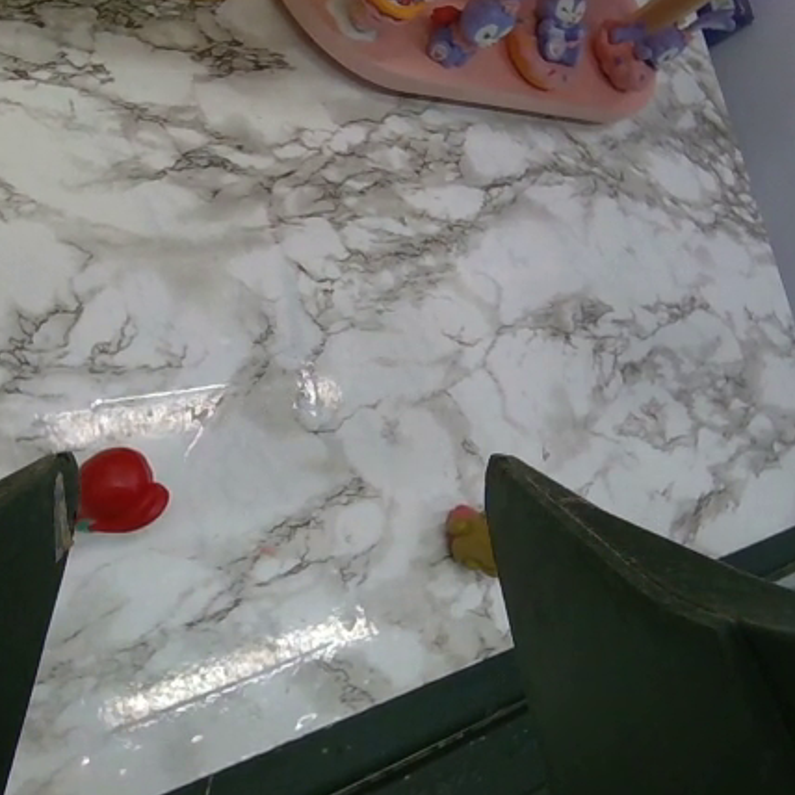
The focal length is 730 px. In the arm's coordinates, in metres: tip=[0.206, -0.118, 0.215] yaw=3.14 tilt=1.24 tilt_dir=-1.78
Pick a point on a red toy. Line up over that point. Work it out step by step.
Red toy: at (121, 500)
Where the gripper would land: (56, 543)
Gap right in the image ≈ 0.014 m
Gap up in the image ≈ 0.014 m
Image right, in the arm's axes = (cos(yaw), sin(yaw)) = (cos(3.14), sin(3.14)) = (-1.000, 0.002)
Image up, in the arm's axes = (-sin(yaw), cos(yaw)) = (-0.002, -1.000)
Move = gap right · image right + gap up · image up = 0.014 · (-1.000, 0.002) + 0.014 · (-0.002, -1.000) = (-0.014, -0.014) m
New position = tip + move = (0.206, -0.118) + (-0.014, -0.014) = (0.192, -0.132) m
Length of the move = √((-0.014)² + (-0.014)²) = 0.01980 m
Lined up to begin with (within 0.02 m)? 0.01980 < 0.02, so yes
